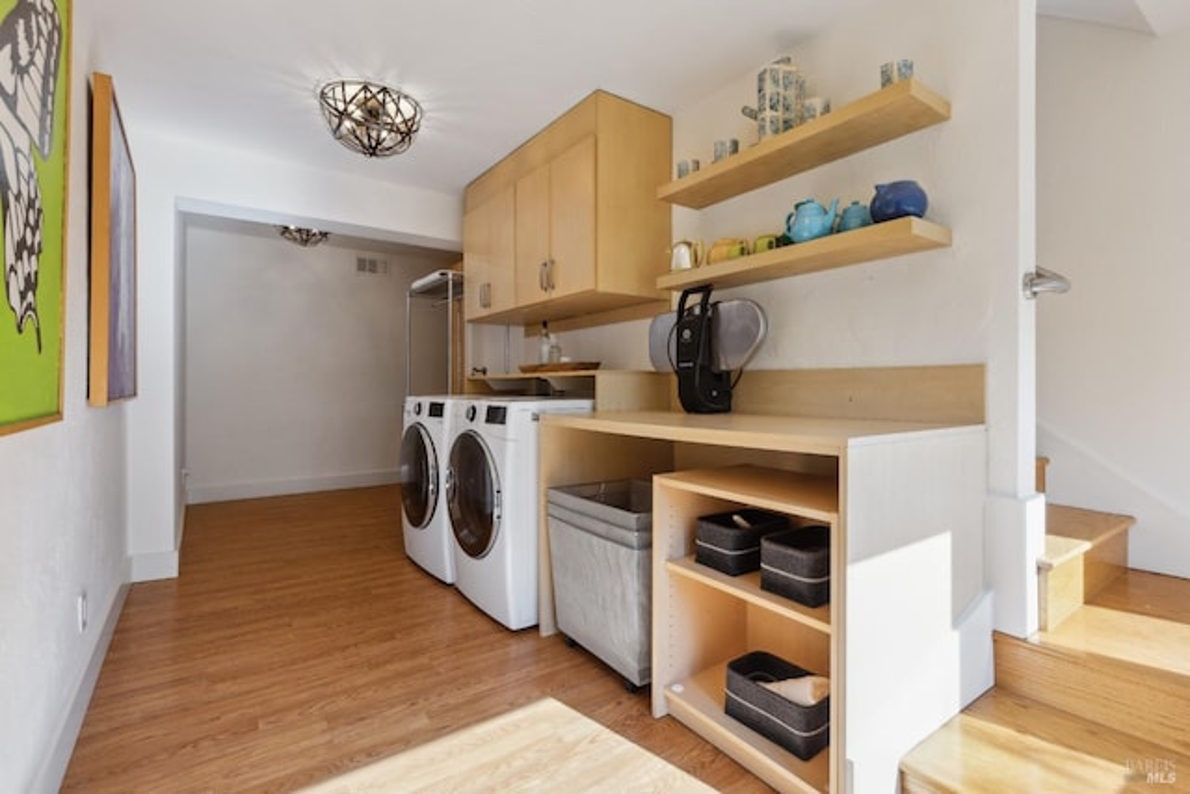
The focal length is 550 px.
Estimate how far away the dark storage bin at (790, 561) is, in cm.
129.3
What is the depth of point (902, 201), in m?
1.52
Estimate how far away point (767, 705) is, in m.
1.35
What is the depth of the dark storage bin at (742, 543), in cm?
149.9
